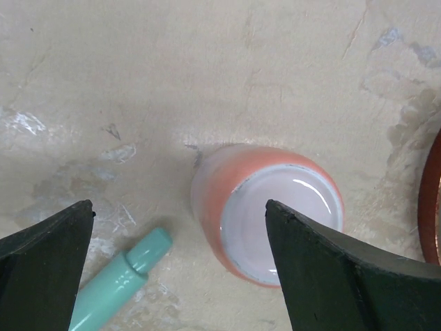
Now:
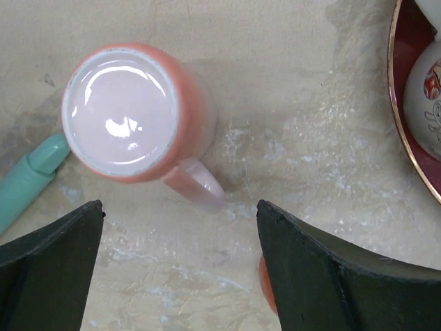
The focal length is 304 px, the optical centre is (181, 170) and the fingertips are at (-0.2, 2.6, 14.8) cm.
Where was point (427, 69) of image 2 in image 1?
out of view
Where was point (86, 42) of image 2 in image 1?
[169, 101]
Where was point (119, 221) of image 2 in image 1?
[172, 290]
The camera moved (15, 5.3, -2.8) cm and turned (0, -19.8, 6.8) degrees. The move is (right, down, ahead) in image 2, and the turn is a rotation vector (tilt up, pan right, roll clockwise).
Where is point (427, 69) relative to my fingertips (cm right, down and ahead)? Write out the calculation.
In image 1: out of view, so can't triangulate
Depth by eye ≈ 17.6 cm
Right of the camera ≈ 14.5 cm
Down from the camera ≈ -6.0 cm
From the fingertips = (right, down, depth) - fingertips = (14.5, -6.0, 17.6) - (-0.2, 2.6, 14.8) = (14.7, -8.6, 2.8) cm
Between the fingers? no
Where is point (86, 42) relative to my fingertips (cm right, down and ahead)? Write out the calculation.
In image 1: (169, 101)
Lens distortion: small
Without the rotation = (169, 101) rotated by (0, 19.8, -6.8) degrees = (268, 94)
Parallax in x = 268 - 86 = 182 px
Pixels from centre = 268 - 181 = 87 px
Depth = (focal length × move right - pixels from centre × move ahead) / parallax = (304 × 15 - 87 × (-2.8)) / 182 = (4560 - (-243.6)) / 182 = 4803.6 / 182 = 26.4 cm
Right of the camera = (x - centre x) × depth / focal length = (86 - 181) × 26.4 / 304 = -8.2 cm
Down from the camera = (y - centre y) × depth / focal length = (42 - 170) × 26.4 / 304 = -11.1 cm
From the fingertips = (right, down, depth) - fingertips = (-8.2, -11.1, 26.4) - (-0.2, 2.6, 14.8) = (-8.0, -13.7, 11.6) cm
Between the fingers? no
